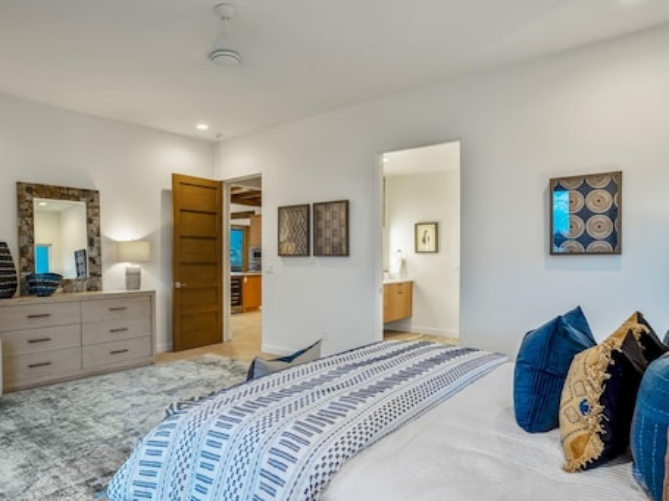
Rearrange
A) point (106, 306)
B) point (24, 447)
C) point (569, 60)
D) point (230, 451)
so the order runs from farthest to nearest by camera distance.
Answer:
point (106, 306)
point (569, 60)
point (24, 447)
point (230, 451)

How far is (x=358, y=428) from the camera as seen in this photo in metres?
1.41

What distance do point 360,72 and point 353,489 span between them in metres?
3.55

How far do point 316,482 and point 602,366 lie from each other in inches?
34.2

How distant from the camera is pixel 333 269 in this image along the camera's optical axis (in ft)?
16.3

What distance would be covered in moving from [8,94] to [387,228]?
5.59 meters

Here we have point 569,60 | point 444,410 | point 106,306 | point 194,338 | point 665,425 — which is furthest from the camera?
point 194,338

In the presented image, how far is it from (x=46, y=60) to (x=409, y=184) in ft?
17.7

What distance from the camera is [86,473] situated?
2.31m

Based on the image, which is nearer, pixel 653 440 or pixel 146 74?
pixel 653 440

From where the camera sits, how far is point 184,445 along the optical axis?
1408 millimetres

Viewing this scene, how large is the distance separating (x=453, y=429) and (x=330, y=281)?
347cm

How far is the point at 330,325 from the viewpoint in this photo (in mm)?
4957

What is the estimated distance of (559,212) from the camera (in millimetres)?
3682

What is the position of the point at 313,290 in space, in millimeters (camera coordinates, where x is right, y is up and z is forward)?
(-262, -462, 5108)

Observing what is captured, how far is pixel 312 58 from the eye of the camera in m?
3.58

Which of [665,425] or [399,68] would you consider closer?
[665,425]

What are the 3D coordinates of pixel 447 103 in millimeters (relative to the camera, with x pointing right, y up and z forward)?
(1016, 1355, 4209)

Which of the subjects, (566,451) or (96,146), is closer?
(566,451)

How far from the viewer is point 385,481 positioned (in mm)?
1203

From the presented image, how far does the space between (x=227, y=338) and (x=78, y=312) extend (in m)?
2.31

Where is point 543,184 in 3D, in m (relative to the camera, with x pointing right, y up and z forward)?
(1.65, 0.53, 3.77)

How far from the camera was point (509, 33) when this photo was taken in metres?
3.34
